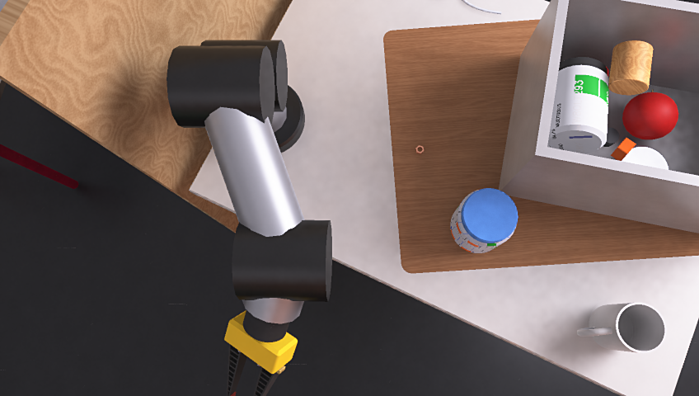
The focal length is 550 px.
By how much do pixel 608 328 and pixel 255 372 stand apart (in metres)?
1.078

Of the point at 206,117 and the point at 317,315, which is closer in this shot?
the point at 206,117

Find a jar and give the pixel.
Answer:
(580, 106)

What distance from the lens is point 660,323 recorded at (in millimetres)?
790

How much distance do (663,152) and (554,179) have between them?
278 millimetres

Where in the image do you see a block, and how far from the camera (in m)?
(623, 149), 0.874 m

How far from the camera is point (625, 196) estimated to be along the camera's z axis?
807 millimetres

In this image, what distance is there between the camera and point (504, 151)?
3.117 ft

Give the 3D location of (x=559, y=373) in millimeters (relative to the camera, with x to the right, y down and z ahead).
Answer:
(595, 497, 1563)

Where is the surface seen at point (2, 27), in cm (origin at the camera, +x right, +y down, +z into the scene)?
(-32.9, -16.1, 52.2)

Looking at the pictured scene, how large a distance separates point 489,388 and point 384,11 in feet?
3.569

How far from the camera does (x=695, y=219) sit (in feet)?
2.760

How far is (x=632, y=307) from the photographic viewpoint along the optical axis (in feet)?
2.741

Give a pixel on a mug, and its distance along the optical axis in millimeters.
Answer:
(632, 327), 875 millimeters

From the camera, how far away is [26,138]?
1.788 metres

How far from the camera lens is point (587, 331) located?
0.809 metres

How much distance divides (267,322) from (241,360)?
120 millimetres

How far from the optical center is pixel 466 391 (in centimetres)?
156.2

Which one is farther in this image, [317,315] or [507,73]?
[317,315]

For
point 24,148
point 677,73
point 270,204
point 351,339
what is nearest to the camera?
point 270,204
